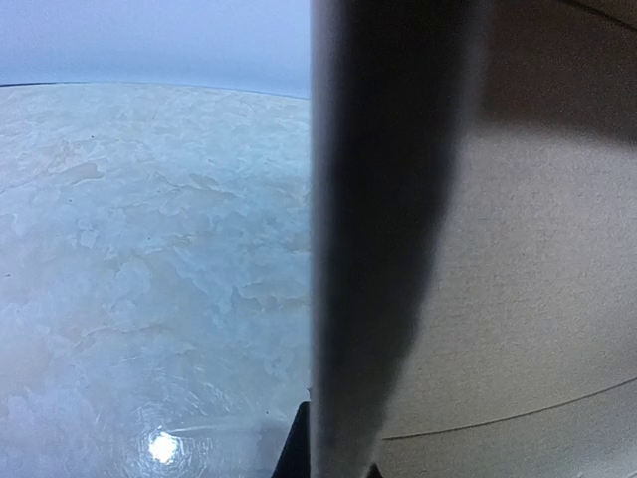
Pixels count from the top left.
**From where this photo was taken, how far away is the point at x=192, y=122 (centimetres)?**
Approximately 35.2 cm.

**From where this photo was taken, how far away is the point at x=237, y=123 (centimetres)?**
Approximately 37.6 cm.

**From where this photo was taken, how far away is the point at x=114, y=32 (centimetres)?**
Approximately 35.2 cm.

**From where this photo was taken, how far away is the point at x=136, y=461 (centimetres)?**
Approximately 13.9 cm.

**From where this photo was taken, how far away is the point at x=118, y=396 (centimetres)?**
Approximately 15.8 cm.

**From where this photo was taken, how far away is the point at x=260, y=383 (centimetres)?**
Approximately 19.3 cm.

